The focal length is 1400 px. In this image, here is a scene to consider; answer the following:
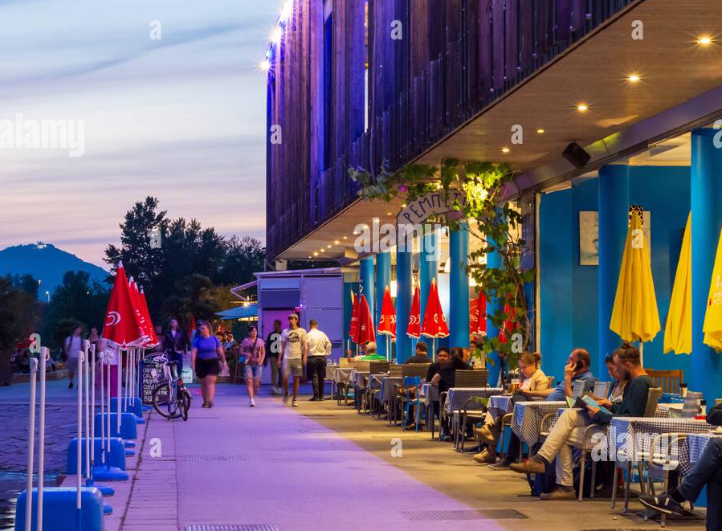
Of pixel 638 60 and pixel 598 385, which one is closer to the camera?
pixel 638 60

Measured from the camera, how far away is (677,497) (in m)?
11.5

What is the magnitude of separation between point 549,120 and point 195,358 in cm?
1469

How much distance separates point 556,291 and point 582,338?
831 mm

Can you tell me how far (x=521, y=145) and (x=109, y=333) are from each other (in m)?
5.78

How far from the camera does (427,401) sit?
69.8 feet

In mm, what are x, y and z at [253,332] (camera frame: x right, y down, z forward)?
(-2455, 1522, 32095)

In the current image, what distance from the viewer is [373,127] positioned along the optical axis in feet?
82.9

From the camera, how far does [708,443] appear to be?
10.1 metres

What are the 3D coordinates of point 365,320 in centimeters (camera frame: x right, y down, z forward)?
(10, 131, 3375)

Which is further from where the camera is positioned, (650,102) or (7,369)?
(7,369)

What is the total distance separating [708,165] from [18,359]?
41451mm

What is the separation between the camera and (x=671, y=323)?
14.3m

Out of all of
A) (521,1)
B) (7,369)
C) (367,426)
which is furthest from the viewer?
(7,369)

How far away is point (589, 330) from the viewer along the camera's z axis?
20599 millimetres

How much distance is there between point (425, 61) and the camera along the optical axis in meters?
19.9

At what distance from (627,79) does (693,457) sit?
153 inches

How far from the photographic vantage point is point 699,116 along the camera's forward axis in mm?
13805

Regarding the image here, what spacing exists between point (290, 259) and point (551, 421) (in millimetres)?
37995

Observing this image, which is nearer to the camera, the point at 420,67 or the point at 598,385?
the point at 598,385

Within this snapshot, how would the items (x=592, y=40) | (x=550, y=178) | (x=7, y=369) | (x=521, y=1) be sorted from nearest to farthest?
(x=592, y=40)
(x=521, y=1)
(x=550, y=178)
(x=7, y=369)

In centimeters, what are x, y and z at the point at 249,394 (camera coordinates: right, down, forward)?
(-247, 286, 3108)

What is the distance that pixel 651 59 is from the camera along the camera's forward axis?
12.0m
